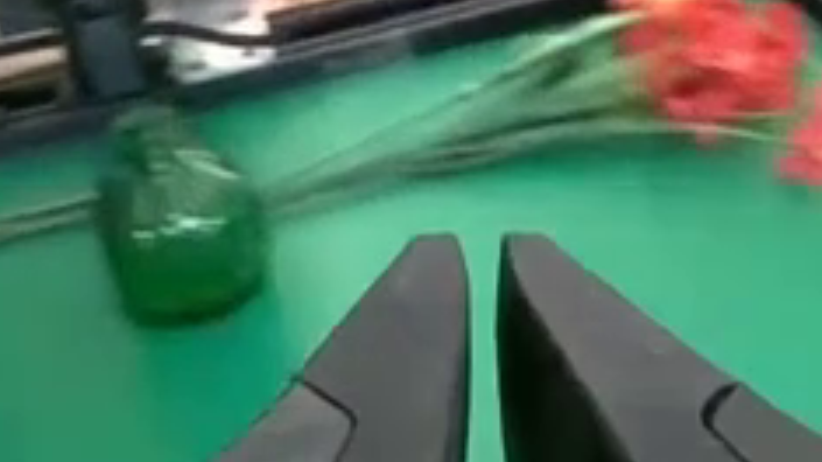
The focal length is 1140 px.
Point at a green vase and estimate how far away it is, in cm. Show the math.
Position in the image: (180, 229)
Endpoints: (142, 106), (212, 315)
Size in the image = √((212 − 142)² + (315 − 106)²) = 220 px
True size ≈ 9.1 cm
Depth = focal length × true size / size in the image = 1140 × 9.1 / 220 = 47.2 cm
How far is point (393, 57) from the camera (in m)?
0.658
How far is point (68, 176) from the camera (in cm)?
60.0
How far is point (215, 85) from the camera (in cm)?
64.3
